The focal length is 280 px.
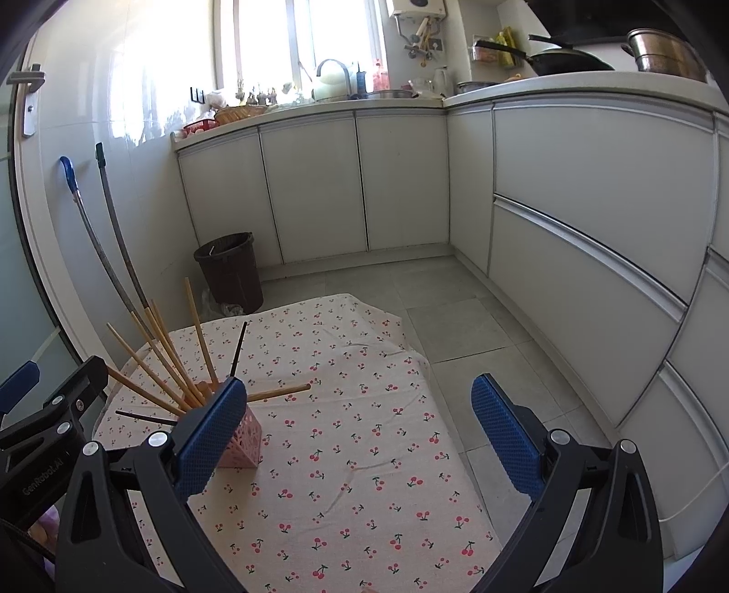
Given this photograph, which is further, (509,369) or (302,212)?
(302,212)

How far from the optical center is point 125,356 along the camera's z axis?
58.8cm

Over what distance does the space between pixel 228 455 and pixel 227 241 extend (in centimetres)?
104.2

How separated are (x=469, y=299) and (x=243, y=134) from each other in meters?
1.143

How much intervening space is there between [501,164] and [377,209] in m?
0.598

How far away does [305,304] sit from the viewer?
1.992 ft

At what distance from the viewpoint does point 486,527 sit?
0.200 meters

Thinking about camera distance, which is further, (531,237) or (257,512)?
(531,237)

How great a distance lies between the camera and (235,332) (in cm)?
54.1

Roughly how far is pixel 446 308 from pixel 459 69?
1.378 meters

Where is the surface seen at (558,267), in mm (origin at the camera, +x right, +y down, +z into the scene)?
(506, -88, 580)

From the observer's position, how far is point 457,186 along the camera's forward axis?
42.56 inches

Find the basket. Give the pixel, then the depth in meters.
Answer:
[246,445], 0.285 meters

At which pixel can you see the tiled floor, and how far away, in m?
(456,310), 0.978 m

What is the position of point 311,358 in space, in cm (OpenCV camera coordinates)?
(-8.0, 9.4, 45.6)

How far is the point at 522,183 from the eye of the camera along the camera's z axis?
2.137 feet

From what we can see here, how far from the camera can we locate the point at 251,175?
3.421 ft

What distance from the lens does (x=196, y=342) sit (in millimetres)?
524

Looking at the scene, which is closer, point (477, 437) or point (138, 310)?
point (477, 437)
